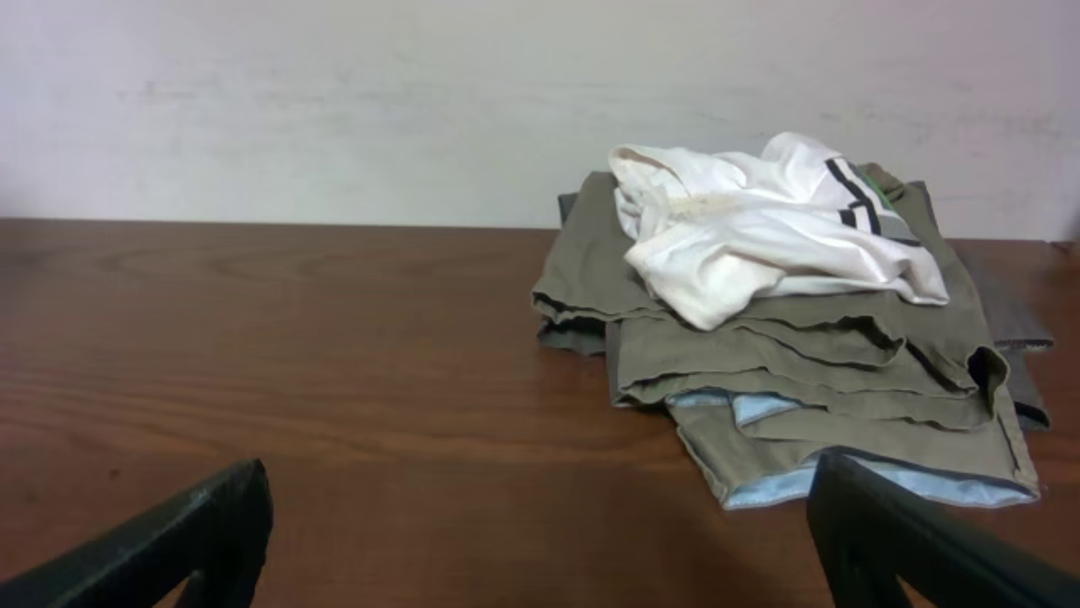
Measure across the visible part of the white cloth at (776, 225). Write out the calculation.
Physical size ≈ 17.7 cm
Edge pixels: (636, 240), (895, 213)
Size in pixels = √((895 - 636)² + (240 - 213)²) = 260 px
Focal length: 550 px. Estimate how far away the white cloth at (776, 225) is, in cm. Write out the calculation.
Depth = focal length × physical size / size in pixels = 550 × 17.7 / 260 = 37.4 cm
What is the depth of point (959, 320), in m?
0.311
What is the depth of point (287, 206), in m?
0.628
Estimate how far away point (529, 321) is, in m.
0.457
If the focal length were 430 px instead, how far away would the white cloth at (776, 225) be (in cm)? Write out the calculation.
Depth = focal length × physical size / size in pixels = 430 × 17.7 / 260 = 29.3 cm
